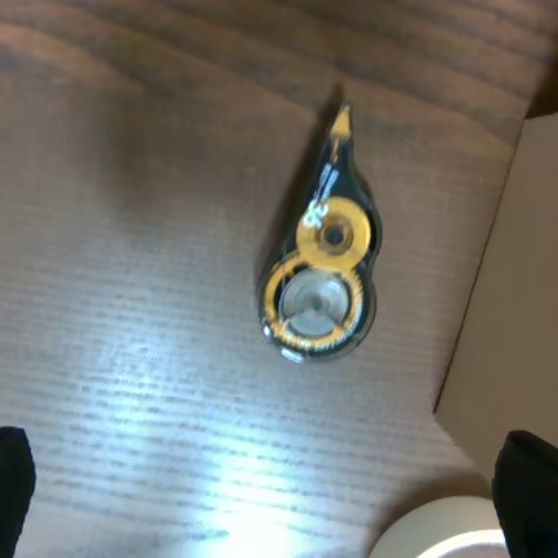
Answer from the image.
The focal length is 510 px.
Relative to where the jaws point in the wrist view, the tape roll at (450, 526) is 121 mm down.
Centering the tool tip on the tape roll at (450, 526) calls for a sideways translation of 84 mm right.
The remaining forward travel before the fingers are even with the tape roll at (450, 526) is 79 mm.
